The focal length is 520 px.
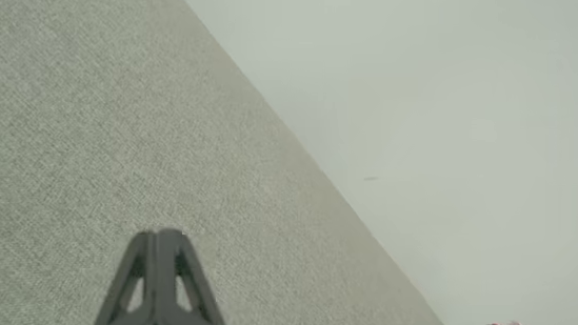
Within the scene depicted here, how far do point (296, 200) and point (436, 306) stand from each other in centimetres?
51.4

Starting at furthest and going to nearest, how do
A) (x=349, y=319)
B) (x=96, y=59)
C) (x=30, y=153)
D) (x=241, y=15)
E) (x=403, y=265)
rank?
(x=403, y=265) → (x=241, y=15) → (x=349, y=319) → (x=96, y=59) → (x=30, y=153)

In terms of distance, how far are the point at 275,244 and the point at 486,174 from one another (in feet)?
1.524

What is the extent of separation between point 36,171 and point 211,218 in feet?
0.327

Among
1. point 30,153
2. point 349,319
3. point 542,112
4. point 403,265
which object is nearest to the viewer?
point 30,153

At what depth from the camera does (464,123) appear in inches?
26.06

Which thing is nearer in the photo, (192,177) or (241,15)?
(192,177)

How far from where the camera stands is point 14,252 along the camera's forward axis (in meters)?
0.152

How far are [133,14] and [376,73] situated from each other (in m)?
0.377

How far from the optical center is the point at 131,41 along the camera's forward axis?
0.276 meters

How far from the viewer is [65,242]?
171 millimetres

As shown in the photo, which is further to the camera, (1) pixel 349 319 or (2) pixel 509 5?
(2) pixel 509 5

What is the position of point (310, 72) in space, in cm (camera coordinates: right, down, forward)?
(2.1, -10.3, 62.2)

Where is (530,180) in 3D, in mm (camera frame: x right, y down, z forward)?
(278, 23, 701)

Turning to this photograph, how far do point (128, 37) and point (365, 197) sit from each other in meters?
0.482

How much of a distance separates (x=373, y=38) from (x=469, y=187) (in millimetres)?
230

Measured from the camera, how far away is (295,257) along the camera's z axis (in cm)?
31.4

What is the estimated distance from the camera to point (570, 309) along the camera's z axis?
800mm

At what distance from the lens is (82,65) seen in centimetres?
22.6

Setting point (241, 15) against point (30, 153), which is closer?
point (30, 153)

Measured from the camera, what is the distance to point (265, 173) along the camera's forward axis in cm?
34.1

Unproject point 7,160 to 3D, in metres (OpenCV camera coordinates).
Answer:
(-0.098, -0.002, 0.165)

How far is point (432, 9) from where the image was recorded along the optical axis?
596 millimetres
